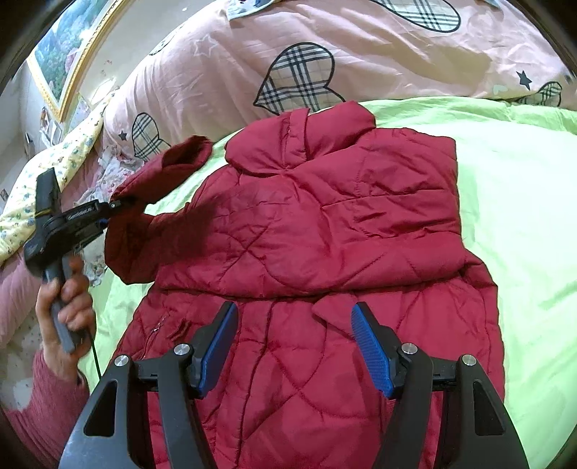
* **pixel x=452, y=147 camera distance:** 178 millimetres.
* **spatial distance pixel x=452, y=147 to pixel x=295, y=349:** 259 millimetres.
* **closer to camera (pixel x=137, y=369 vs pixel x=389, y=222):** Pixel x=137, y=369.
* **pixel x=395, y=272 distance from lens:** 154 millimetres.
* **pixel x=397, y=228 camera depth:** 177 millimetres.
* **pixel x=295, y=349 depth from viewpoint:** 166 millimetres.
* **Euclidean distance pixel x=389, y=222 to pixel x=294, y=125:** 220 millimetres.
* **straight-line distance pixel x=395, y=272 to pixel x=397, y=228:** 44 millimetres.
